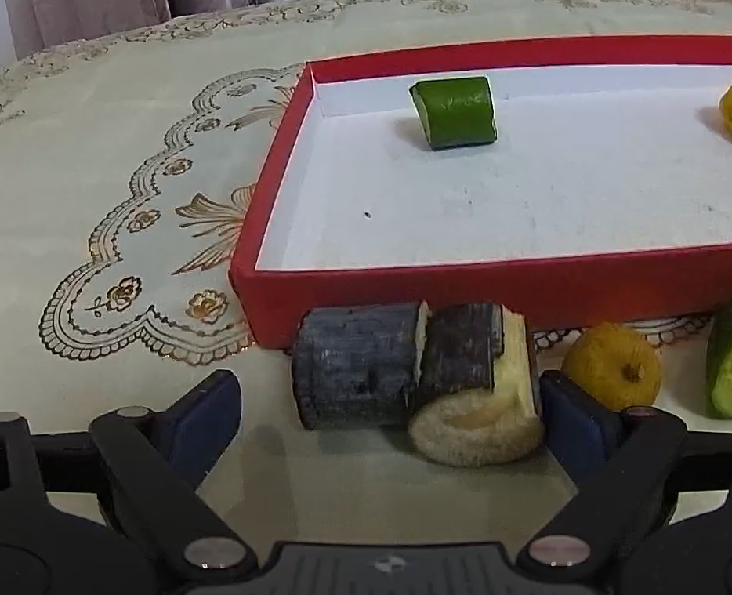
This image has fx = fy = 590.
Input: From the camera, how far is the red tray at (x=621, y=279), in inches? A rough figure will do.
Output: 6
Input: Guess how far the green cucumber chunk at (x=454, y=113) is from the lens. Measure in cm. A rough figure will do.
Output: 26
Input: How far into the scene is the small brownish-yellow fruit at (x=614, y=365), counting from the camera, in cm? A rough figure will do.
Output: 15
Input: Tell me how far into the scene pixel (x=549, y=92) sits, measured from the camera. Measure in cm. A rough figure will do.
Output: 31
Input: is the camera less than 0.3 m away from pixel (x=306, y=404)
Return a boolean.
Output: True
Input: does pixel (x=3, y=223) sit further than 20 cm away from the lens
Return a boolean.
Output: True
